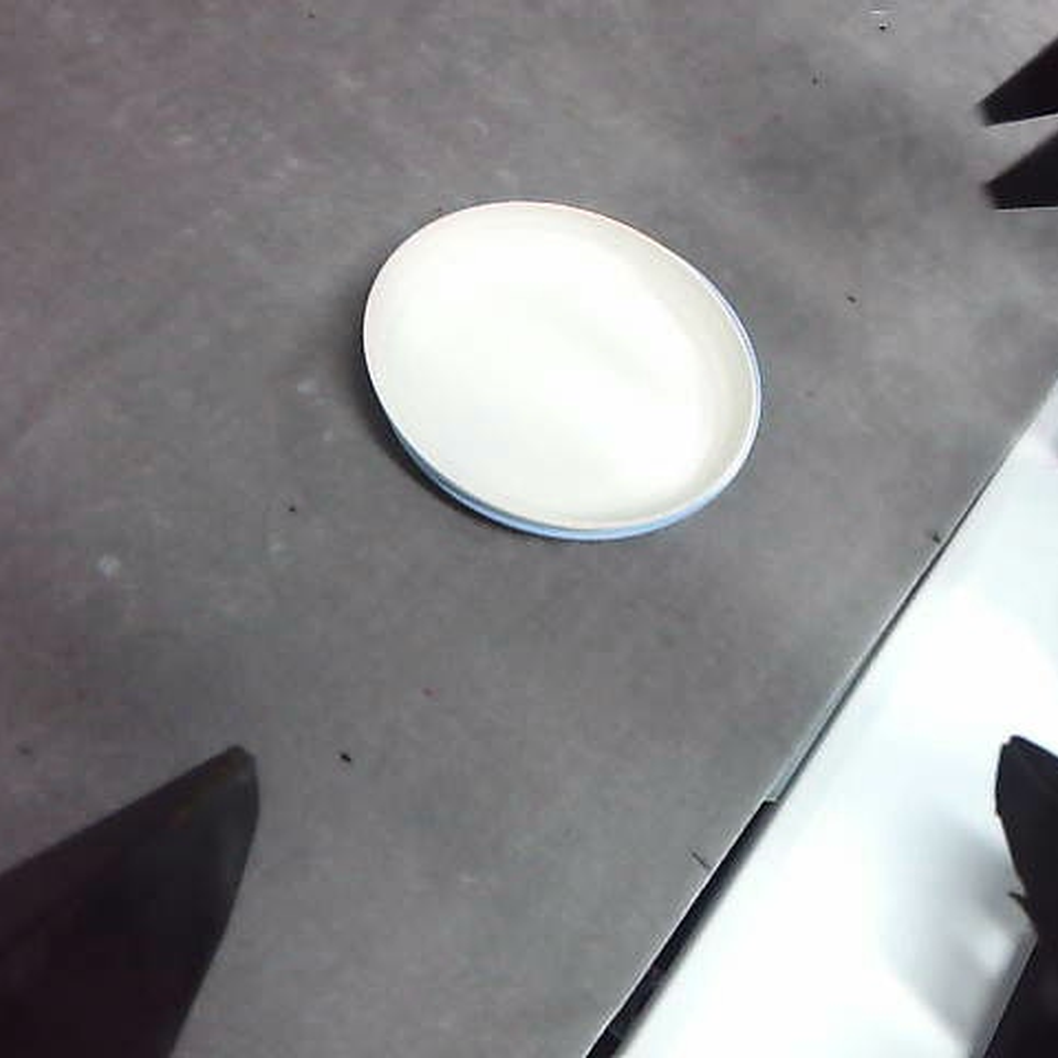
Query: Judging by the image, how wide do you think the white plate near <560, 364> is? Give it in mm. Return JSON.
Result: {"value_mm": 211}
